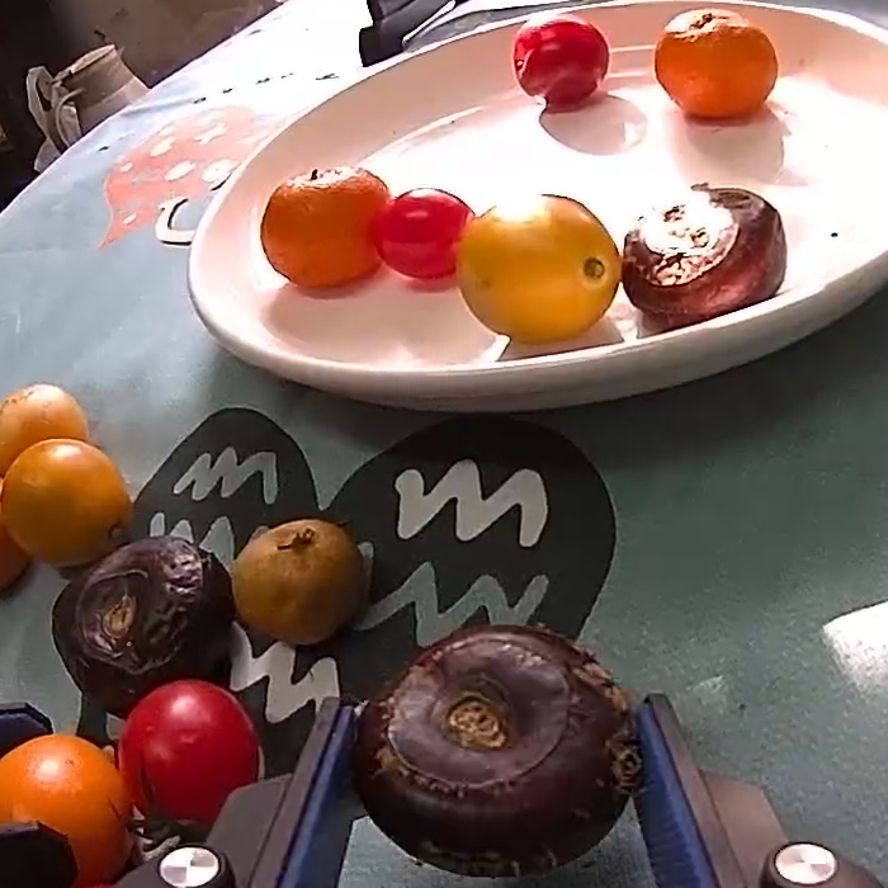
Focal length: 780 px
100 mm of clearance, enough for the dark wrinkled fruit at pixel x=500, y=749?
yes
I'd like to know the distance between the white plate at pixel x=860, y=147 and the red tomato at pixel x=190, y=744. Tell me briefly.
Straight line: 256 mm.
Is the white plate nearer the camera than the dark wrinkled fruit at pixel x=500, y=749, or is it the reverse? Tell me briefly.
Going with the dark wrinkled fruit.
